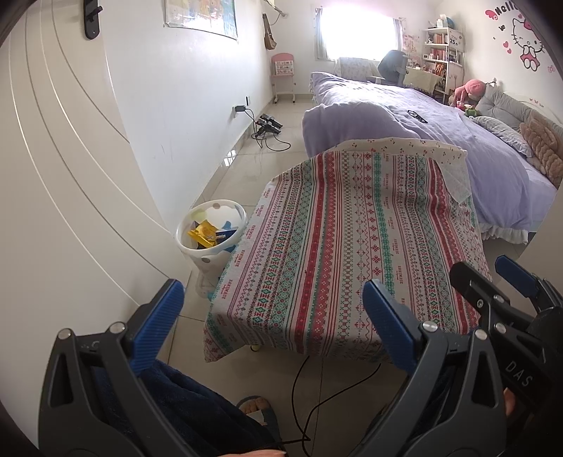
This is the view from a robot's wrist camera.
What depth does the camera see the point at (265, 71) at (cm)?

About 221.0 centimetres from the camera.

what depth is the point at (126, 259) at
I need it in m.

It's 0.417 metres away.

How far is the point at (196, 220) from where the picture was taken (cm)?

The camera is 56.3 centimetres from the point at (196, 220).

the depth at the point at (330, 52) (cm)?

Depth: 228.6 centimetres.

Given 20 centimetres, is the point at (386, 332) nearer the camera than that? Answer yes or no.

Yes

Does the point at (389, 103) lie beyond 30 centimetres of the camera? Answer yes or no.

Yes

